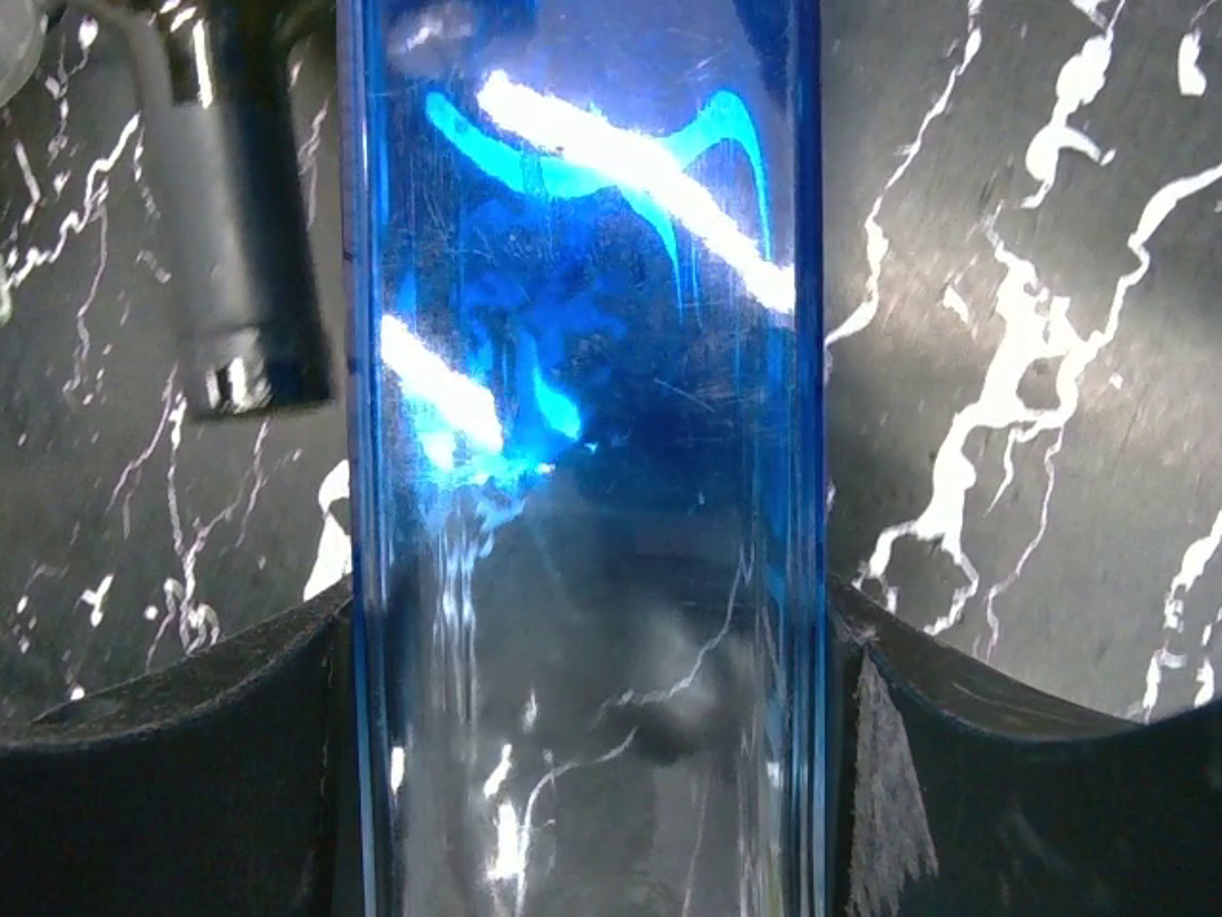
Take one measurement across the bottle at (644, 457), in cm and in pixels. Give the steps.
Physical size ≈ 5.7 cm
Edges: (356, 462), (820, 454)
Size in pixels = √((820 - 356)² + (462 - 454)²) = 464 px
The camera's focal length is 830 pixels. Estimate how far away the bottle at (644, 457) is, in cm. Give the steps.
Depth = focal length · physical size / size in pixels = 830 · 5.7 / 464 = 10.2 cm
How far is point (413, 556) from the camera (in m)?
0.10
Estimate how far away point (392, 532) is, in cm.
10.2
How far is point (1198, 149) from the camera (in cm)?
16.5
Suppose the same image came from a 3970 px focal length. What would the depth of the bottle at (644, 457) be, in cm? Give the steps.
Depth = focal length · physical size / size in pixels = 3970 · 5.7 / 464 = 48.8 cm
